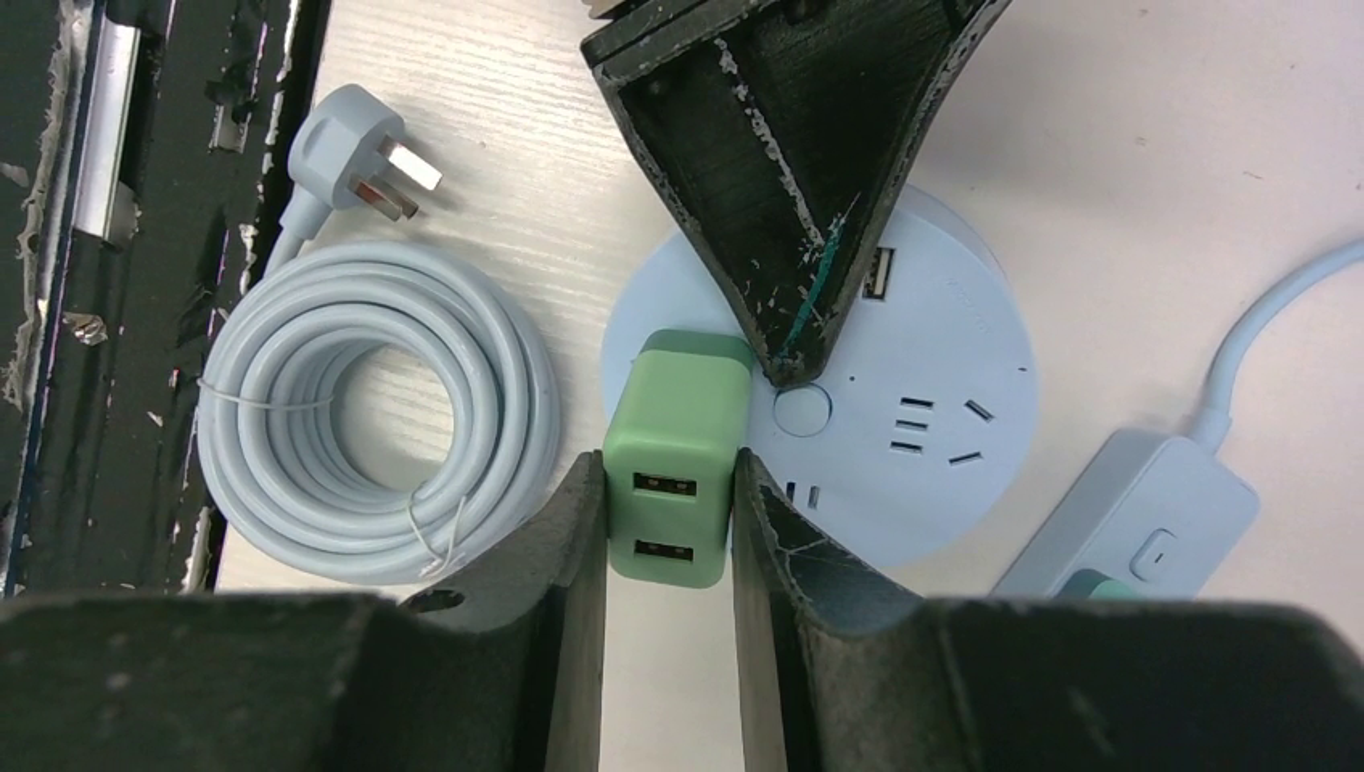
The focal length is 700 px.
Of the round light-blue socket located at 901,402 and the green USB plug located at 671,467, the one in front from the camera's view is the green USB plug.
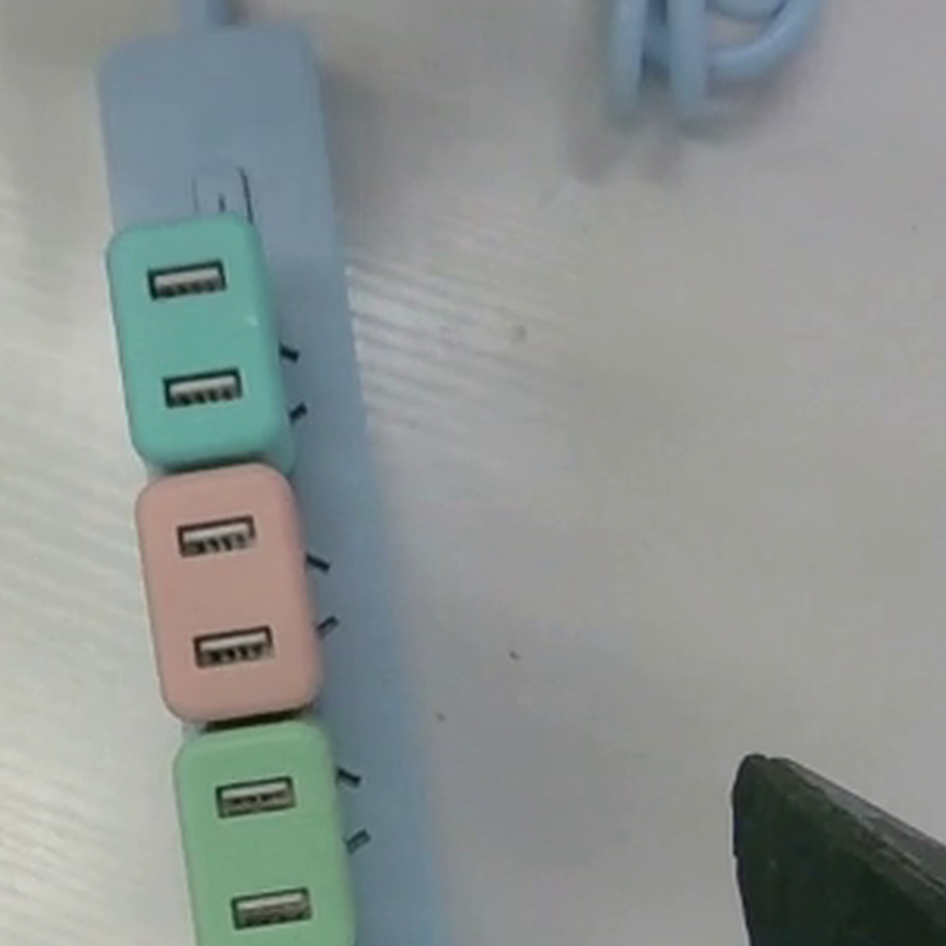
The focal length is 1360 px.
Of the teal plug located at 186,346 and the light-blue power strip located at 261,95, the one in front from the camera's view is the teal plug.
